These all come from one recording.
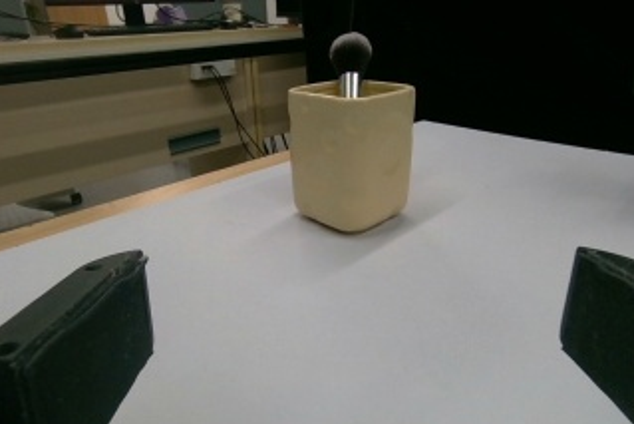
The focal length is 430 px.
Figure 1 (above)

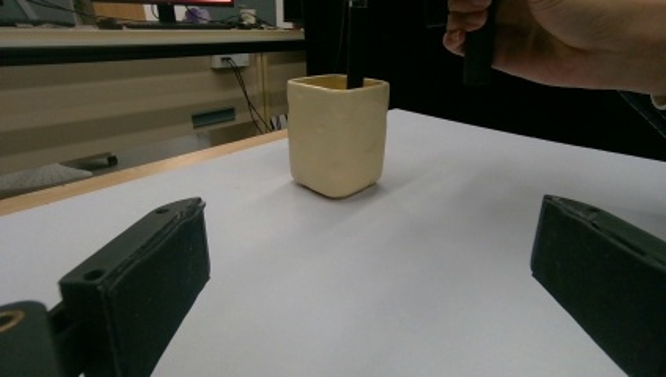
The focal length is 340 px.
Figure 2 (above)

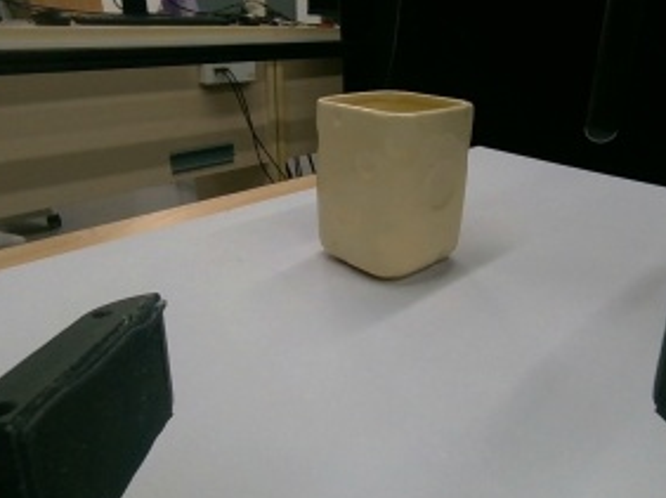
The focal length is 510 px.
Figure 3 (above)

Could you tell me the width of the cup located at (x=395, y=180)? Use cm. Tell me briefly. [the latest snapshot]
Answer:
It's about 9.8 cm across.
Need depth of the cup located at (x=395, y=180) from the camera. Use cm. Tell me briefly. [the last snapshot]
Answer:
30.6 cm from the camera.
